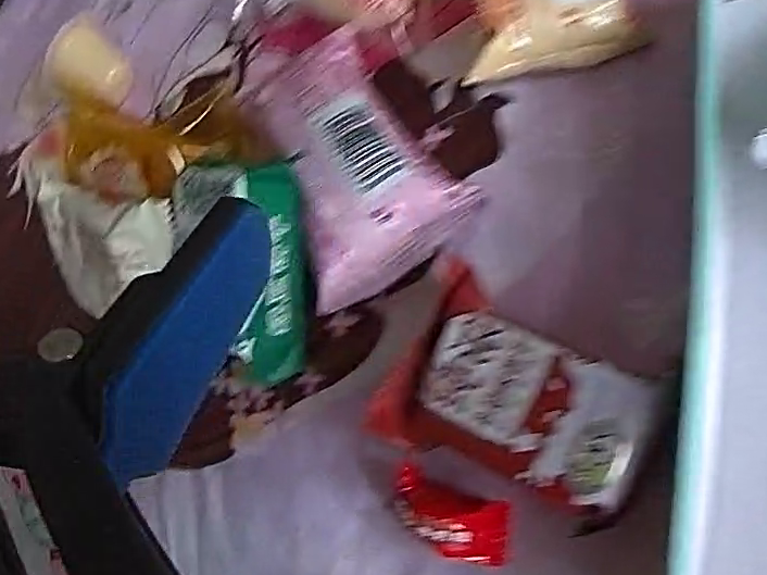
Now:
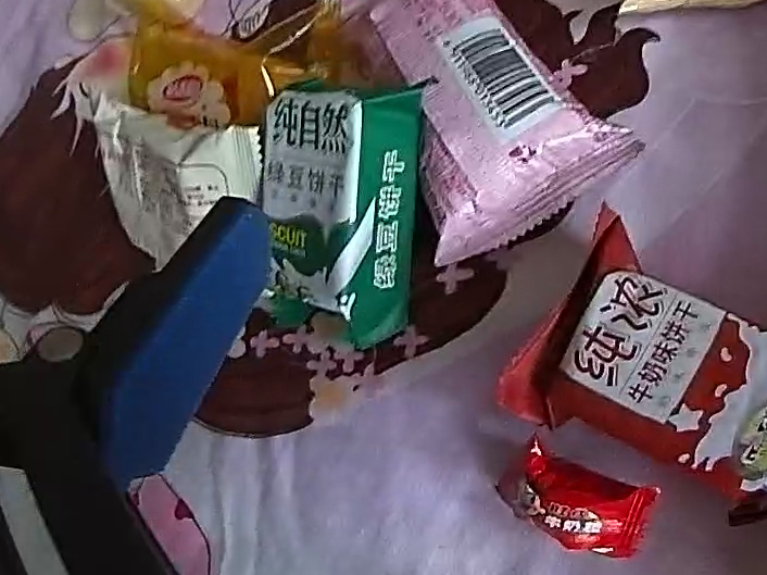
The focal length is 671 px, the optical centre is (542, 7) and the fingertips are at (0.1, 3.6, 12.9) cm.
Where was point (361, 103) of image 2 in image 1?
[246, 176]
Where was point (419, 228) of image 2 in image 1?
[307, 281]
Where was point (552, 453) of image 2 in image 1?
[422, 474]
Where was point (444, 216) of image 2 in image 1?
[323, 271]
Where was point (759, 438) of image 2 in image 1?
[584, 458]
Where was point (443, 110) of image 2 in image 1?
[315, 179]
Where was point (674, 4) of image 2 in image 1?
[521, 70]
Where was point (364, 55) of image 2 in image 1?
[254, 132]
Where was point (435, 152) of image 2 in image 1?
[311, 215]
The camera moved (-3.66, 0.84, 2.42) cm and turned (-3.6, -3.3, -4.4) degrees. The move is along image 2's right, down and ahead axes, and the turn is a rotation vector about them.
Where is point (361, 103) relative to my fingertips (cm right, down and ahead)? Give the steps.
Same point in image 1: (246, 176)
Lens distortion: too large to triangulate
Estimated depth ~ 16.8 cm
Right of the camera ~ -4.7 cm
Down from the camera ~ 2.5 cm
Offset = (right, down, depth) - fingertips = (-4.7, 2.5, 16.8) - (0.1, 3.6, 12.9) = (-4.8, -1.1, 3.9) cm
Would closing now pinch that exact spot? no
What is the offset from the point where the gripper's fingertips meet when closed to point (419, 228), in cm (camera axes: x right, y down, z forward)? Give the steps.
Same point in image 1: (307, 281)
Lens distortion: too large to triangulate
Estimated depth ~ 18.9 cm
Right of the camera ~ -3.6 cm
Down from the camera ~ 6.5 cm
Offset = (right, down, depth) - fingertips = (-3.6, 6.5, 18.9) - (0.1, 3.6, 12.9) = (-3.7, 2.9, 6.0) cm
Would closing now pinch that exact spot? no
